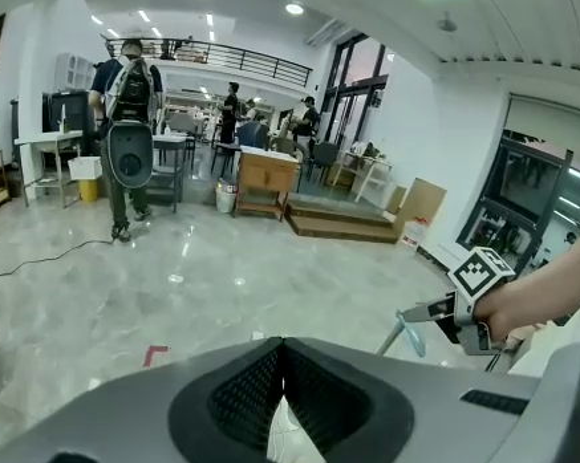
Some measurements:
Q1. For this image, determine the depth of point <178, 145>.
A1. 1.72 meters

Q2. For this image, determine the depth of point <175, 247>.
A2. 1.45 meters

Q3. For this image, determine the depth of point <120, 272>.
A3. 1.04 meters

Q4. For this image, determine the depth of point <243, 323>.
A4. 1.03 meters

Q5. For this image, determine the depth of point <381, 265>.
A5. 2.06 meters

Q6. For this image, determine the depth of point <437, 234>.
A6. 2.46 meters

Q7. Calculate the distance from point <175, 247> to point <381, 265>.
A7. 2.00 meters

